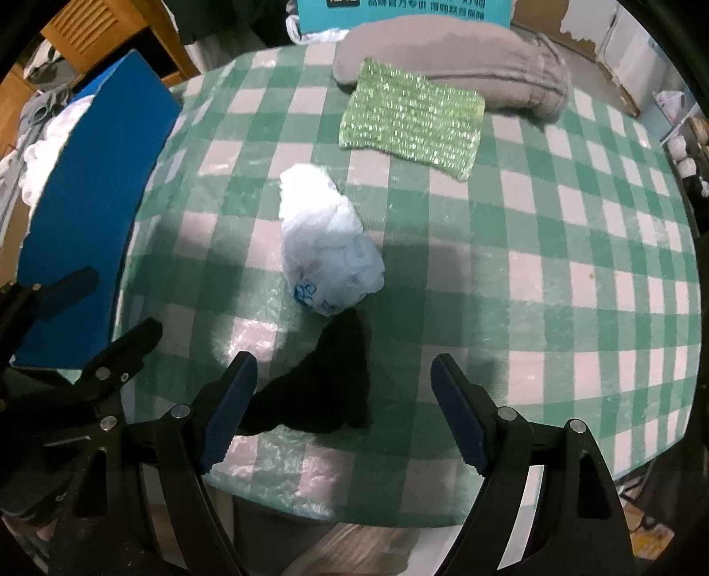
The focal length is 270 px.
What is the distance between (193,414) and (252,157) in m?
0.189

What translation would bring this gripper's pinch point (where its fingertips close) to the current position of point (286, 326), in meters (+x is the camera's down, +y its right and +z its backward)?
(-0.011, -0.037, -0.038)

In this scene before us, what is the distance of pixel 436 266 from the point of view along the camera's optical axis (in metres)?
0.170

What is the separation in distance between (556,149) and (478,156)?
0.304 feet

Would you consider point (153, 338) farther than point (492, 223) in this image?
No

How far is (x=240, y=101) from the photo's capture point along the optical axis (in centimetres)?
20.0

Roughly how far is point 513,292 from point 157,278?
254 mm

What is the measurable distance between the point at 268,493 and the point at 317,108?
11.43 inches

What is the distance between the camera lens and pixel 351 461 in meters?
0.135

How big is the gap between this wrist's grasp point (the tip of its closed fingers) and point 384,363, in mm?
38

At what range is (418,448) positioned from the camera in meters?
0.135

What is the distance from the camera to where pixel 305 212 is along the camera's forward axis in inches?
5.61

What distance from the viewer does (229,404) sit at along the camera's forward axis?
0.266 feet

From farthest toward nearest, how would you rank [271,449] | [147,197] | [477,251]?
[147,197], [477,251], [271,449]

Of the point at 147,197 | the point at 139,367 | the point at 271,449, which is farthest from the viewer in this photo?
the point at 147,197

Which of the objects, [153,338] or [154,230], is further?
[154,230]

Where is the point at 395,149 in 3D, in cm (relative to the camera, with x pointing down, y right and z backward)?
(-10.0, 3.8, -18.1)

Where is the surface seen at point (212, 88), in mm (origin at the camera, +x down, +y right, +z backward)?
(-219, -145, -218)

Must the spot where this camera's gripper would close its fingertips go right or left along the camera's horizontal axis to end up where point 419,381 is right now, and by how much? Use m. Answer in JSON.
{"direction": "right", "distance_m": 0.044}

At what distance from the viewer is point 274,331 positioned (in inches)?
6.57

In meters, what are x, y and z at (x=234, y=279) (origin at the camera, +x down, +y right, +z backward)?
(-0.005, -0.074, -0.174)

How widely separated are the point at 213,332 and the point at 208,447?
11.7cm

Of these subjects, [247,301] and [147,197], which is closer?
[247,301]

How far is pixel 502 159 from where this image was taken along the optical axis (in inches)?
7.05

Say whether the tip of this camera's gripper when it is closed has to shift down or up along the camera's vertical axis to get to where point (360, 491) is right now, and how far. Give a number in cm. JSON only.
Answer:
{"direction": "down", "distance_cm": 8.2}

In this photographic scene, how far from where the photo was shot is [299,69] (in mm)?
203

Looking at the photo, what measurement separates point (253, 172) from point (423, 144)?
5.11 inches
